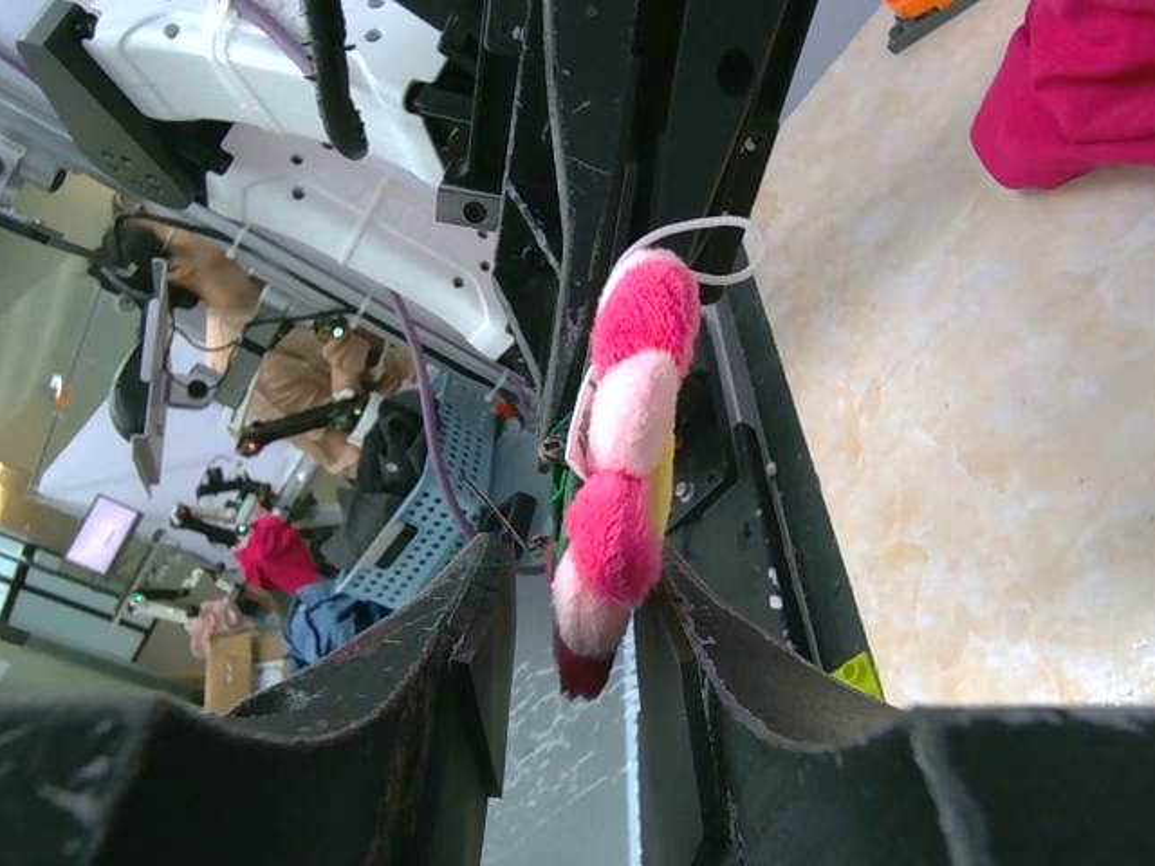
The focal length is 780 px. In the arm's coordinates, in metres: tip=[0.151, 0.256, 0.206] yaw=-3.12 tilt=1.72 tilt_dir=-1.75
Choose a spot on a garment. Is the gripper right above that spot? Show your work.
Garment: at (1139, 82)
Where the gripper would land: (1140, 849)
Error right in the picture ≈ 0.166 m
Error up in the picture ≈ 0.227 m
Picture right, in the arm's axes = (cos(yaw), sin(yaw)) = (cos(-3.12), sin(-3.12)) = (-1.000, -0.022)
Picture up, in the arm's axes = (-sin(yaw), cos(yaw)) = (0.022, -1.000)
Move = error right × picture right + error up × picture up = 0.166 × (-1.000, -0.022) + 0.227 × (0.022, -1.000) = (-0.161, -0.231) m
Target = tip + move = (0.151, 0.256) + (-0.161, -0.231) = (-0.010, 0.025) m
Distance to move = √((-0.161)² + (-0.231)²) = 0.282 m
Lined up (within 0.02 m)? 0.282 ≥ 0.02, so no
